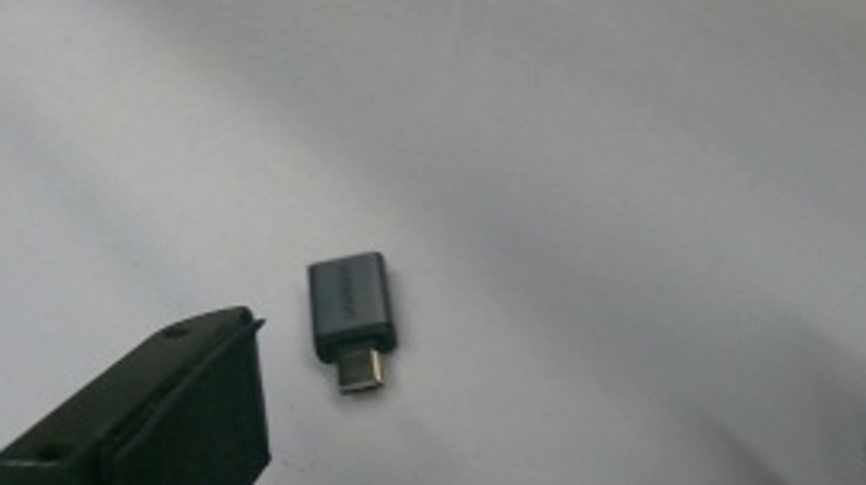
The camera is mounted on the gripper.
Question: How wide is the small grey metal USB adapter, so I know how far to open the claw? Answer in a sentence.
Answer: The width across the small grey metal USB adapter works out to 14 millimeters.

